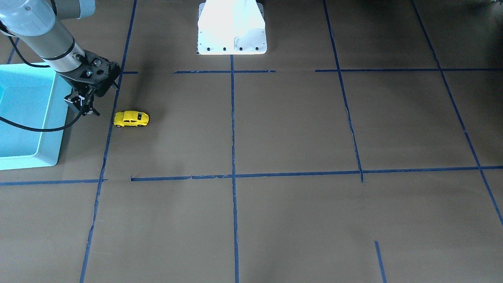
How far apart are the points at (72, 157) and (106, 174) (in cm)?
12.9
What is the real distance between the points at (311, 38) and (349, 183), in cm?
59.0
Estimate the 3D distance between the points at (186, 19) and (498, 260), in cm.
129.7
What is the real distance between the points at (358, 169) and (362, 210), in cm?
12.5
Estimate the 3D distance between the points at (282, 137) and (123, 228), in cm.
54.0
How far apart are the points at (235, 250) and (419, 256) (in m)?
0.511
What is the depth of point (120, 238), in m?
0.750
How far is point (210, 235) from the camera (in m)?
0.760
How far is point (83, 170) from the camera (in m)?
0.818
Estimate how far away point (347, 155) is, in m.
0.880
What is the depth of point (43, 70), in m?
0.883
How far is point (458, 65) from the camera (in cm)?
106.3
